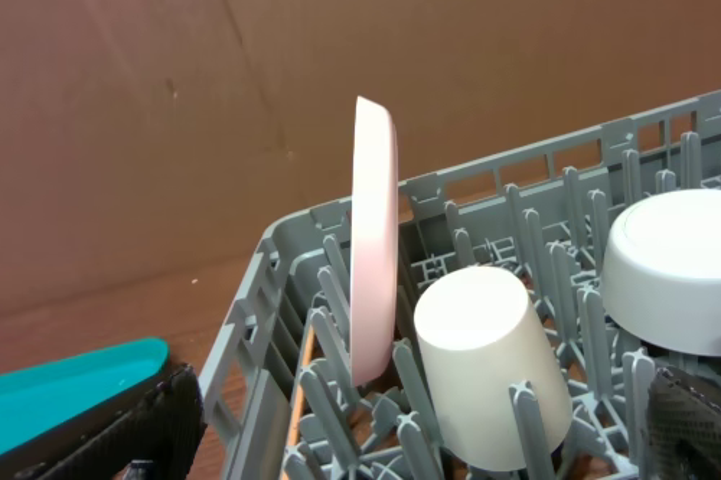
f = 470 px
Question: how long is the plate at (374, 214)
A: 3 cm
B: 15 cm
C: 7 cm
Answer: B

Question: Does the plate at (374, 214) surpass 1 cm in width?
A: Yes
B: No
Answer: A

